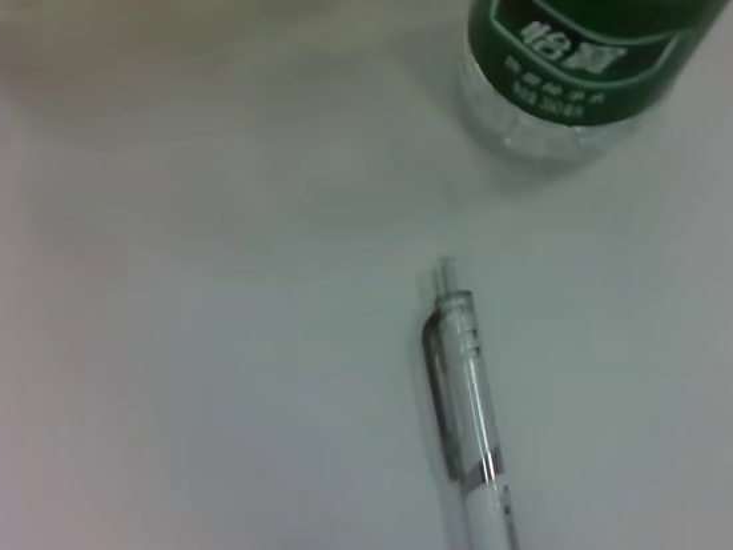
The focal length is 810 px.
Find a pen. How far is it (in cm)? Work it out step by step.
Pixel: (450, 336)
Edges: (445, 457), (499, 446)
Size in pixels = √((499 − 445)² + (457 − 446)²) = 55 px
Real size ≈ 1.4 cm
Depth = focal length × real size ÷ size in pixels = 810 × 1.4 ÷ 55 = 20.6 cm
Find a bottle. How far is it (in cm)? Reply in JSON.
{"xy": [562, 76], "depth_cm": 19.2}
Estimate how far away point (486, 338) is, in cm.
22.6
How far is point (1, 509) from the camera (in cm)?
21.2
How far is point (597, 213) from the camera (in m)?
0.237
